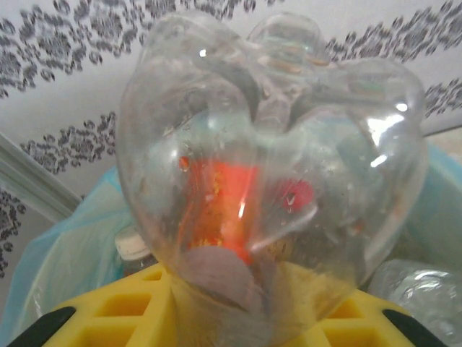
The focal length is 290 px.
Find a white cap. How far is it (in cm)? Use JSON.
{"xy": [132, 249], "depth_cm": 21.9}
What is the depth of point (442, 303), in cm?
12.9
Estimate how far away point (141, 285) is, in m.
0.075
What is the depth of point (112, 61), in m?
0.323
